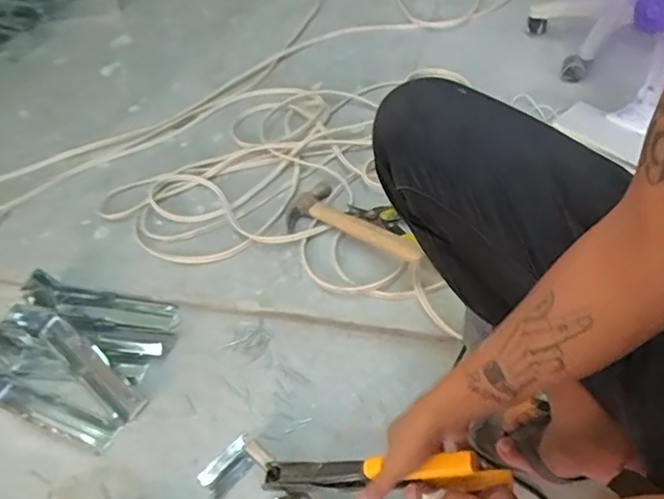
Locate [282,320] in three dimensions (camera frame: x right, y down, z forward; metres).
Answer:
(-0.079, 0.118, 0.882)

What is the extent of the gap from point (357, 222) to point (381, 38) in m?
0.748

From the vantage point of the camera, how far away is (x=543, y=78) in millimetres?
1204

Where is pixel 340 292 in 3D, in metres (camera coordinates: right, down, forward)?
(0.016, 0.071, 0.869)

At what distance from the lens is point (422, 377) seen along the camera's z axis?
78.2 cm

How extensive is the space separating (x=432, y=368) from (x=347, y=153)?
20.26 inches

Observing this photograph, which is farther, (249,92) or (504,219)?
(249,92)

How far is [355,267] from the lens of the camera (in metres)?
0.888

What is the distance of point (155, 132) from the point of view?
4.111 ft

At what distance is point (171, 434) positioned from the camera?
774 millimetres

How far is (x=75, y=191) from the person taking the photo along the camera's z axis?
110.8 centimetres

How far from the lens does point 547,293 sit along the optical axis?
0.384m

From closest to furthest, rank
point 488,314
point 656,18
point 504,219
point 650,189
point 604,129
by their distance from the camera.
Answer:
1. point 650,189
2. point 504,219
3. point 488,314
4. point 656,18
5. point 604,129

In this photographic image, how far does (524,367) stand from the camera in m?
0.410

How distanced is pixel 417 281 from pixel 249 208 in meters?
0.374

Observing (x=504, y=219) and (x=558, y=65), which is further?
(x=558, y=65)

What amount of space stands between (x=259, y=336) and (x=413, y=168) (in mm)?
497

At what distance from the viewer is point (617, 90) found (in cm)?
111.7

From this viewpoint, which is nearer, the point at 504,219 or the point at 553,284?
the point at 553,284

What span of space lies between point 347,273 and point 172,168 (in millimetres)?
483

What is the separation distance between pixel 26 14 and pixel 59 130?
0.507 meters

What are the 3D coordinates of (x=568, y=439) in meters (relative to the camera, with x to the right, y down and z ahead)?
(0.266, 0.213, 0.564)

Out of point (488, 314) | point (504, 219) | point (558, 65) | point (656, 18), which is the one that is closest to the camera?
point (504, 219)
